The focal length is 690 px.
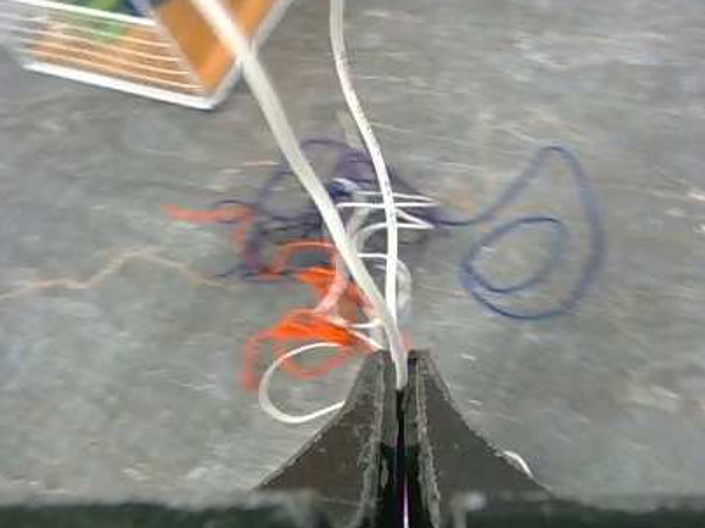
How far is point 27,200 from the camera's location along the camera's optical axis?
52.8 cm

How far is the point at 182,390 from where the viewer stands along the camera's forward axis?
0.41 metres

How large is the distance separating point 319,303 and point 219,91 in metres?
0.20

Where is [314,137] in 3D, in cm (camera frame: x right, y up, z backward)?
(-2.6, 8.8, -48.2)

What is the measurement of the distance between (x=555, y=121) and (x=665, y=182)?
8.1cm

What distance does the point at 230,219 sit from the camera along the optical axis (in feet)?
1.53

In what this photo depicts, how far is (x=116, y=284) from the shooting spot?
0.47m

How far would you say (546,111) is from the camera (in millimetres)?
441

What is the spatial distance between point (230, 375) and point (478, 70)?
10.34 inches

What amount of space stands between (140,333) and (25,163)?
0.650 ft

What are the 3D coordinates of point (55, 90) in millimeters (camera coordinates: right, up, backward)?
(-241, 141, -582)

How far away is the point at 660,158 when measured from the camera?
0.40 metres

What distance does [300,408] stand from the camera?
38.9 centimetres

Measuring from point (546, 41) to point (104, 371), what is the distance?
1.199 ft

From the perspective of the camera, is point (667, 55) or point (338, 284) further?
point (667, 55)

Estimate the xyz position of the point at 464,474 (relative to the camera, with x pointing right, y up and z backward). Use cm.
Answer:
(1.4, -2.6, -8.3)

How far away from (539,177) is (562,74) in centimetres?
8.4

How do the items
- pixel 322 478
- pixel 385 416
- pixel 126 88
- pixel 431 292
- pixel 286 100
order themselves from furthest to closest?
1. pixel 126 88
2. pixel 286 100
3. pixel 431 292
4. pixel 385 416
5. pixel 322 478

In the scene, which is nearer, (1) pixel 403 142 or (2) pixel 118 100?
(1) pixel 403 142

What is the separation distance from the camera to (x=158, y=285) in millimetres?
457

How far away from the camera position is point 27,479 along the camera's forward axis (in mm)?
415

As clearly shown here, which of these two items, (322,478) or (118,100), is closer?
(322,478)

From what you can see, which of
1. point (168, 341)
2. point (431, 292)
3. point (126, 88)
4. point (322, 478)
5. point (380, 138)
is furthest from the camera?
point (126, 88)
